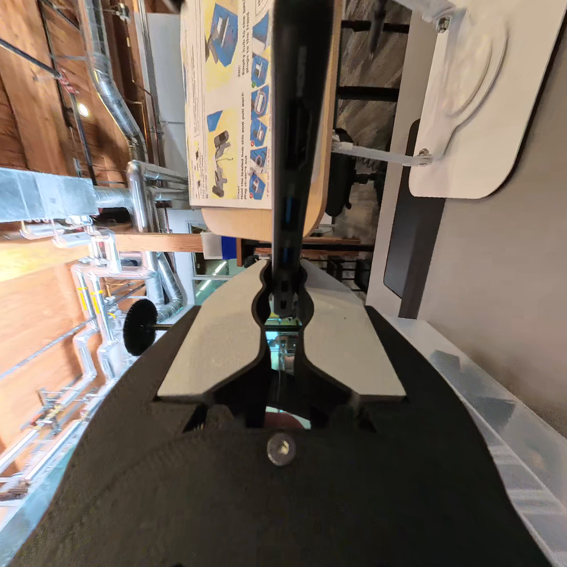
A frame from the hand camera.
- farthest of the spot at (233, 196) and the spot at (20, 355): The spot at (20, 355).
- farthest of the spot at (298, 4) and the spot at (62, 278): The spot at (62, 278).
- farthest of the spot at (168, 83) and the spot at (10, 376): The spot at (168, 83).
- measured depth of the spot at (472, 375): 0.21 m.
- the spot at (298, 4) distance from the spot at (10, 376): 3.57 m.
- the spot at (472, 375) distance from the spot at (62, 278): 3.75 m.
